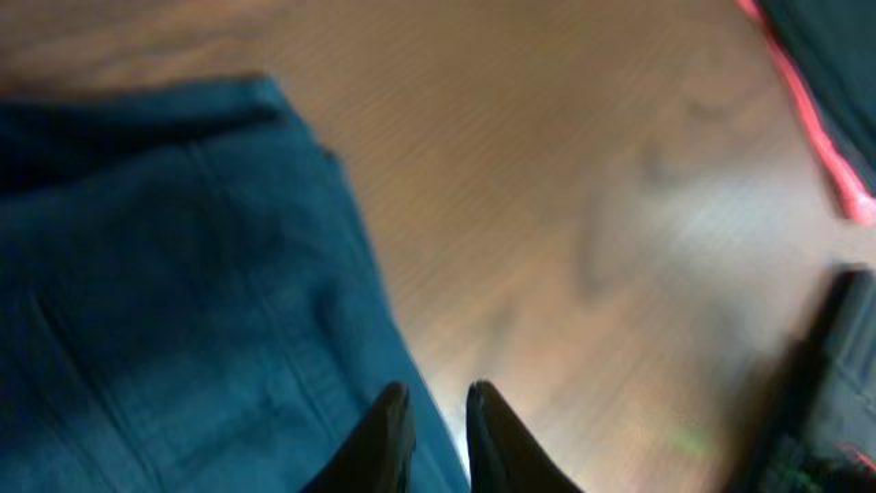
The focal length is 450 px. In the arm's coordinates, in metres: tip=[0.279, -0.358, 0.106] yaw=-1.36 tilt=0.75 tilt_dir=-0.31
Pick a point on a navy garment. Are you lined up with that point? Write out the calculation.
Navy garment: at (205, 354)
Spot straight below the gripper: (332, 363)
Gap right in the image: about -0.049 m
Gap up in the image: about 0.004 m
Image right, in the arm's axes = (cos(yaw), sin(yaw)) = (cos(-1.36), sin(-1.36)) = (0.209, -0.978)
Image up, in the arm's axes = (-sin(yaw), cos(yaw)) = (0.978, 0.209)
Move = gap right * image right + gap up * image up = -0.049 * (0.209, -0.978) + 0.004 * (0.978, 0.209) = (-0.006, 0.049) m
Target = tip + move = (0.279, -0.358) + (-0.006, 0.049) = (0.273, -0.309) m
Distance to move = sqrt((-0.006)^2 + 0.049^2) = 0.049 m
Lined up (within 0.02 m)? 0.049 >= 0.02, so no
